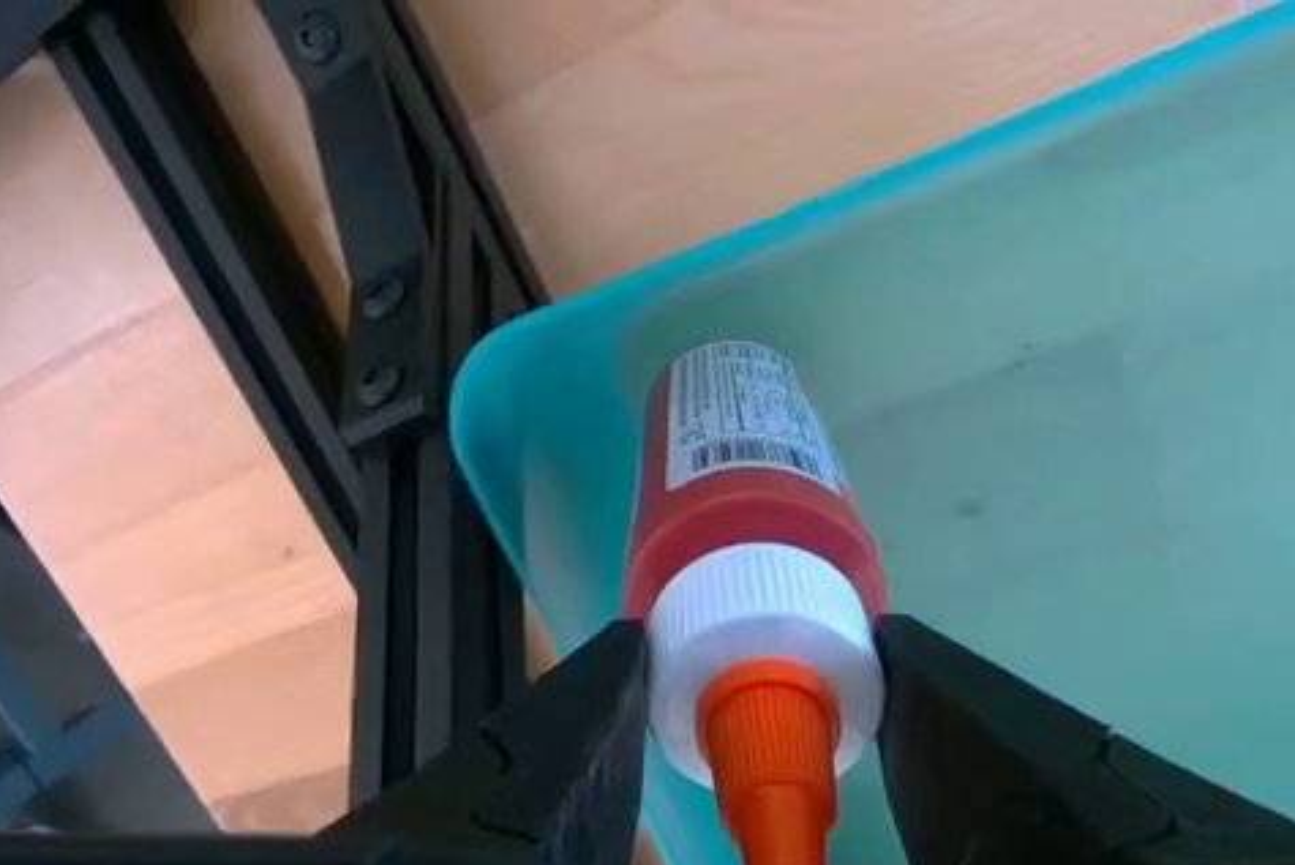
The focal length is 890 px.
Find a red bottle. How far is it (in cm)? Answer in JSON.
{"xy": [756, 582], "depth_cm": 9.6}
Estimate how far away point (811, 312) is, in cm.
18.7
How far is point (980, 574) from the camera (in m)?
0.200
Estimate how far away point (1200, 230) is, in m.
0.166
